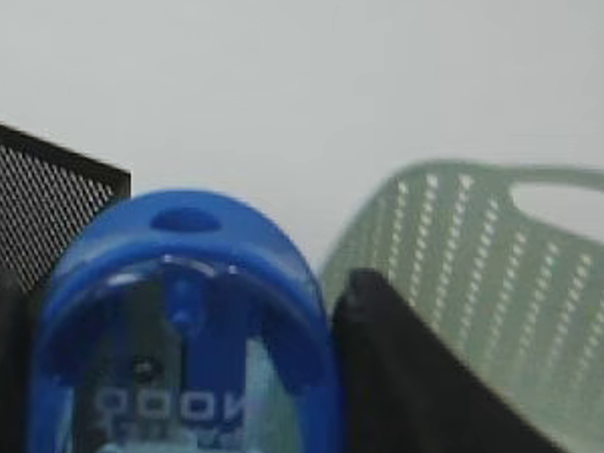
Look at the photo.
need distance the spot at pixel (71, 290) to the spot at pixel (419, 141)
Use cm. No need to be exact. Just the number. 42
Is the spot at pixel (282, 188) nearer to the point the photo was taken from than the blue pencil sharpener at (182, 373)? no
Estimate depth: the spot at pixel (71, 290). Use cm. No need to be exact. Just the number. 11
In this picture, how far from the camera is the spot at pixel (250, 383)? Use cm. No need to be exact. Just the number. 11
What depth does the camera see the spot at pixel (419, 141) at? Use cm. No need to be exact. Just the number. 51
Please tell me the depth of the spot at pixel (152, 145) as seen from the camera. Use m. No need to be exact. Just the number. 0.48
